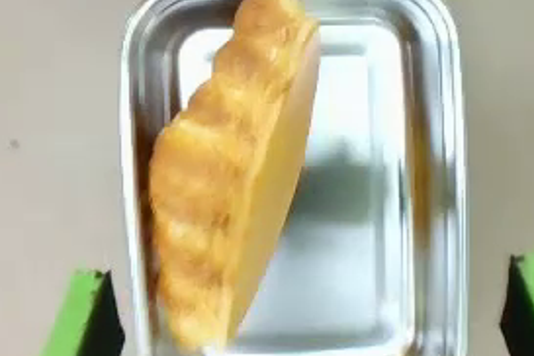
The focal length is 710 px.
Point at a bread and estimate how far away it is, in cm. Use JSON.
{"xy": [220, 171], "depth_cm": 24.1}
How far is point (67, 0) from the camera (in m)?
0.310
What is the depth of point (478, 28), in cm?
31.3
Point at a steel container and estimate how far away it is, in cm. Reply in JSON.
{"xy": [431, 192], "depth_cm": 28.5}
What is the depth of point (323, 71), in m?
0.311
